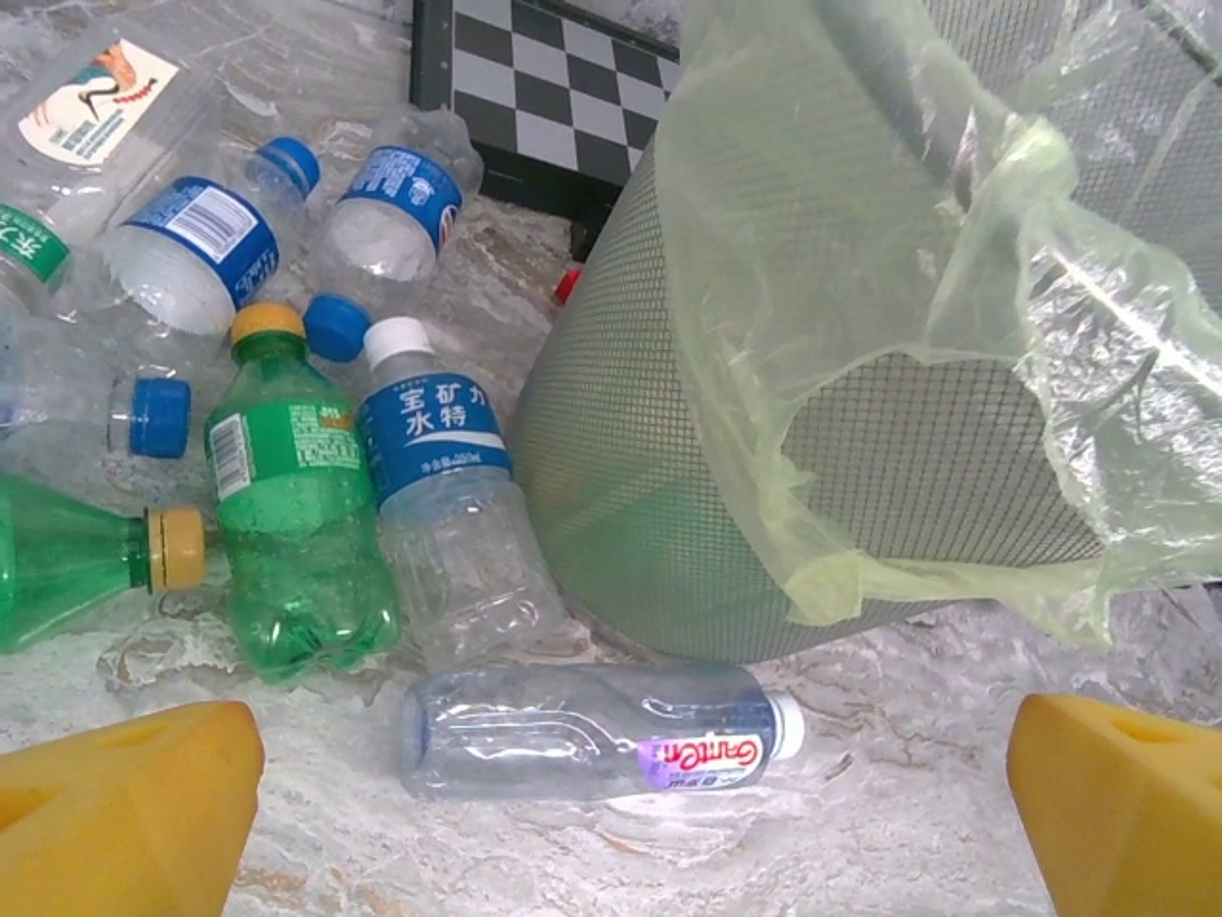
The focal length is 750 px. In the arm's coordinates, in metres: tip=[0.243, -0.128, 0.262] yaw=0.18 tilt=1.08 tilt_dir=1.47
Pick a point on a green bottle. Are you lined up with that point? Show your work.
Green bottle: at (287, 507)
Spot straight below the gripper: (334, 870)
Offset right in the image: about -0.048 m
Offset up in the image: about 0.115 m
Image right, in the arm's axes = (cos(yaw), sin(yaw)) = (cos(0.18), sin(0.18)) = (0.984, 0.179)
Image up, in the arm's axes = (-sin(yaw), cos(yaw)) = (-0.179, 0.984)
Move = offset right * image right + offset up * image up = -0.048 * (0.984, 0.179) + 0.115 * (-0.179, 0.984) = (-0.068, 0.105) m
Target = tip + move = (0.243, -0.128) + (-0.068, 0.105) = (0.175, -0.023) m
Length of the move = sqrt((-0.068)^2 + 0.105^2) = 0.125 m
Lined up (within 0.02 m)? 0.125 >= 0.02, so no
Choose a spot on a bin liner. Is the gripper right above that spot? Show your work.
Bin liner: at (993, 287)
Spot straight below the gripper: (334, 870)
Offset right in the image: about 0.053 m
Offset up in the image: about 0.072 m
Image right, in the arm's axes = (cos(yaw), sin(yaw)) = (cos(0.18), sin(0.18)) = (0.984, 0.179)
Image up, in the arm's axes = (-sin(yaw), cos(yaw)) = (-0.179, 0.984)
Move = offset right * image right + offset up * image up = 0.053 * (0.984, 0.179) + 0.072 * (-0.179, 0.984) = (0.039, 0.080) m
Target = tip + move = (0.243, -0.128) + (0.039, 0.080) = (0.282, -0.048) m
Length of the move = sqrt(0.039^2 + 0.080^2) = 0.089 m
Lined up (within 0.02 m)? 0.089 >= 0.02, so no
